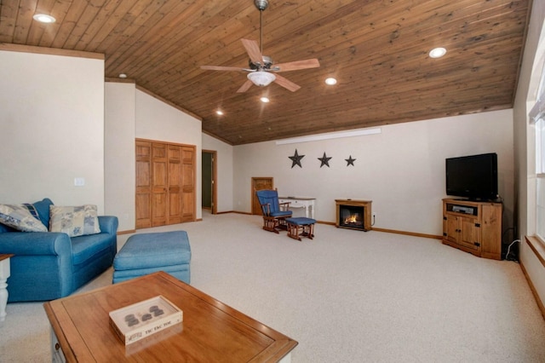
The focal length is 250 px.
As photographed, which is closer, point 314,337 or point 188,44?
point 314,337

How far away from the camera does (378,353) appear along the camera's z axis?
169cm

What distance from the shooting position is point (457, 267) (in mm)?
3295

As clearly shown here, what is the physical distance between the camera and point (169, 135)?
629 centimetres

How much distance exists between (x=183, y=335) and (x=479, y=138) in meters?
5.46

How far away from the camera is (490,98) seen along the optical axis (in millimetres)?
4078

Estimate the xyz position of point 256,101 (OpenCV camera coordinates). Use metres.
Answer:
(-0.34, -1.71, 5.45)

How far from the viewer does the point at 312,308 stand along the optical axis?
7.51 feet

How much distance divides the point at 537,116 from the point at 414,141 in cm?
259

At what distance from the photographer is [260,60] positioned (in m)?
2.52

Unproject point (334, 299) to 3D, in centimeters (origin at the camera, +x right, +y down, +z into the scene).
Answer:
(60, 115, 246)

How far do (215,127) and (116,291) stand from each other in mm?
6348

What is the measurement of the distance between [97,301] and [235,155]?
24.9ft

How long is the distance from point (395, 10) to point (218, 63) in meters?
2.65

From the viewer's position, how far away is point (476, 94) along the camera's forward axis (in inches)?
158

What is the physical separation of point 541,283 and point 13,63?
21.4 feet

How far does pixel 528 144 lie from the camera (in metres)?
2.89

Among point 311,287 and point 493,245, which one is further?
point 493,245

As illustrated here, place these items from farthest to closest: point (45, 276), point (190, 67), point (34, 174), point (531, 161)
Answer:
point (190, 67), point (34, 174), point (531, 161), point (45, 276)

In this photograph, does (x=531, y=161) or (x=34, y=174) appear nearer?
(x=531, y=161)

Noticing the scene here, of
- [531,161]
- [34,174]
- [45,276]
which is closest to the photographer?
[45,276]

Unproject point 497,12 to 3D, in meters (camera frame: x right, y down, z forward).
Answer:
(2.34, -1.75, 2.62)

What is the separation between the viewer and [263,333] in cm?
120
